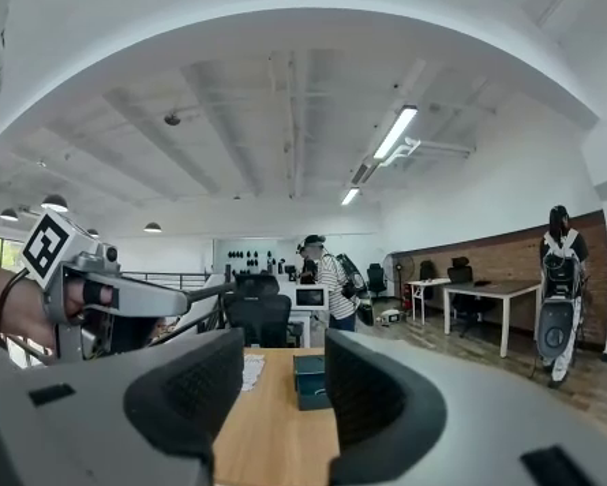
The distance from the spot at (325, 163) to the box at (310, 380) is 14 feet.
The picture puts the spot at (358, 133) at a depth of 11 feet.
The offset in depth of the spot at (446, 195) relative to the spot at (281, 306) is 7 feet.
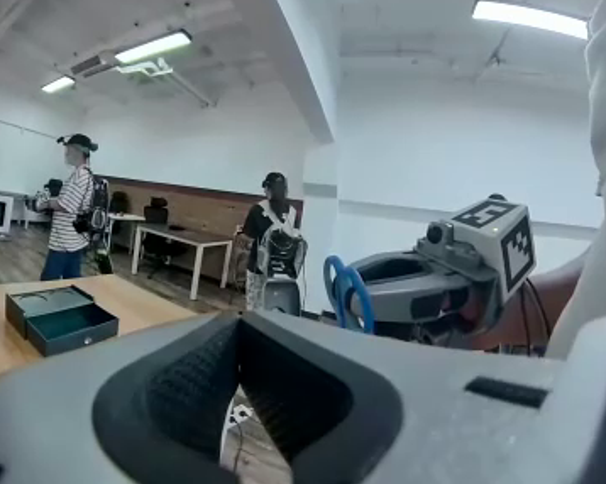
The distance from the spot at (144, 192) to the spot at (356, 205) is 11 feet.
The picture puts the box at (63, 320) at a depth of 2 feet.
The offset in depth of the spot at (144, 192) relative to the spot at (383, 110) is 3 feet.
